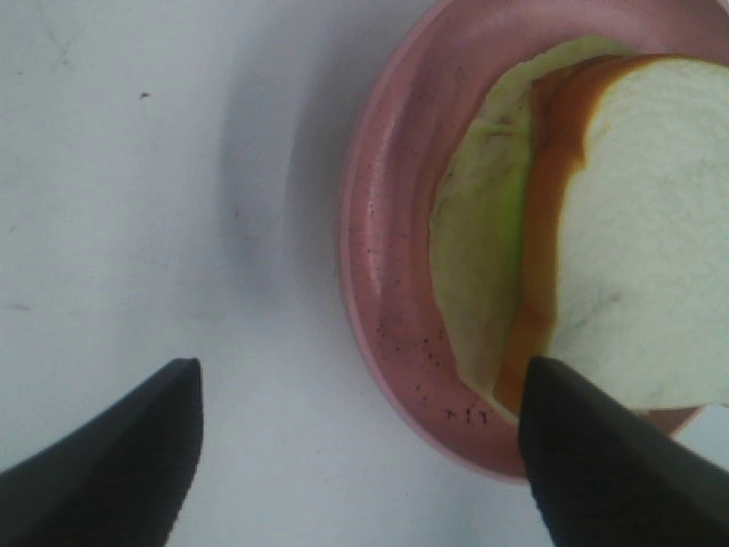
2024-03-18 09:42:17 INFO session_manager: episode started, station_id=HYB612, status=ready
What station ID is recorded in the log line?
The recorded station ID is HYB612.

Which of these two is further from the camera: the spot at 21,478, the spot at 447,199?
The spot at 447,199

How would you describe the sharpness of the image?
The image is somewhat soft and lacks fine detail.

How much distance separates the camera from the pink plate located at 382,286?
21.7 centimetres

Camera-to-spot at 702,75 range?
20.3 centimetres

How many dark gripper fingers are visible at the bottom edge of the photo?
Two dark gripper fingers are visible.

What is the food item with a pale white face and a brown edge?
It is a slice of bread.

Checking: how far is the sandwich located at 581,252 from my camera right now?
19.5 centimetres

